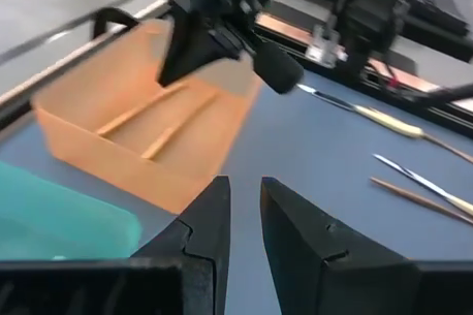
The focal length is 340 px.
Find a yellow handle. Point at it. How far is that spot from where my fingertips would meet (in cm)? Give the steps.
Where the fingertips would meet: pixel (246, 190), depth ≈ 11.0 cm
Yellow handle: pixel (381, 118), depth ≈ 55.4 cm
Ahead = object depth − fingertip depth = 55.4 − 11.0 = 44.4 cm
Right of the fingertips ≈ 26.6 cm
Down from the fingertips ≈ -4.2 cm
Straight-line distance = √(ahead² + right² + down²) = √(44.4² + 26.6² + (-4.2)²) = 51.9 cm
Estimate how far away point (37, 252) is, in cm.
26.9
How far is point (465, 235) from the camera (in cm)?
41.2
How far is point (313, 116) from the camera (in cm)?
52.2
